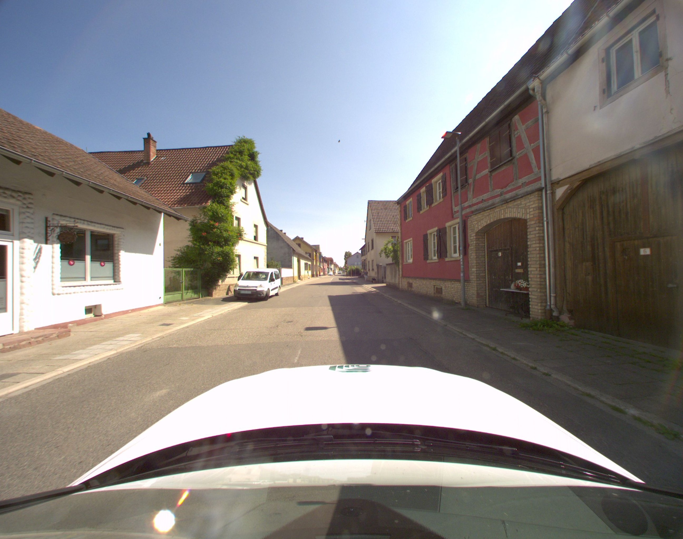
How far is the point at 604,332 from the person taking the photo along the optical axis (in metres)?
5.34

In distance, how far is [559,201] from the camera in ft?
19.9

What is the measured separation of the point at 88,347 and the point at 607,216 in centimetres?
1111

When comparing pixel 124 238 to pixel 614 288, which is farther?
pixel 124 238

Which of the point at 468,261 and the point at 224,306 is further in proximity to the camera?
the point at 224,306

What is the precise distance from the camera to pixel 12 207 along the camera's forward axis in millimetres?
5919

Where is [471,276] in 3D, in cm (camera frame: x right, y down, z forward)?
(459, 30, 935)

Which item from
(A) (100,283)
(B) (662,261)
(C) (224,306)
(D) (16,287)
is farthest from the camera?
(C) (224,306)

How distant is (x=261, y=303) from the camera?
12890 mm

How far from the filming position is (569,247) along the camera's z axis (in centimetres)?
602

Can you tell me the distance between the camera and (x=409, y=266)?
658 inches

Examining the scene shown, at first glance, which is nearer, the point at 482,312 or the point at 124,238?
the point at 482,312

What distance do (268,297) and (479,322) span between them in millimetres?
10500

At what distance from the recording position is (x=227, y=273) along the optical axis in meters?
16.6

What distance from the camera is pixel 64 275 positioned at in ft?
23.6

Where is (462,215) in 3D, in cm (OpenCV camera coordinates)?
(462, -207, 1016)

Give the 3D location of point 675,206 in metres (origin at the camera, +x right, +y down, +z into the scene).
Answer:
(5.44, -1.00, 4.22)

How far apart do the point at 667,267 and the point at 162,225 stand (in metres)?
15.5

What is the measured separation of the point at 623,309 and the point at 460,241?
5.00 metres

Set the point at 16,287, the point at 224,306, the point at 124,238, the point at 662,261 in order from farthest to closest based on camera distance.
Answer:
the point at 224,306
the point at 124,238
the point at 16,287
the point at 662,261

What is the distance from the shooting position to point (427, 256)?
44.3 feet

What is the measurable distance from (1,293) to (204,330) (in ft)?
13.8

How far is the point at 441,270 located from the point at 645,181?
7.72 metres
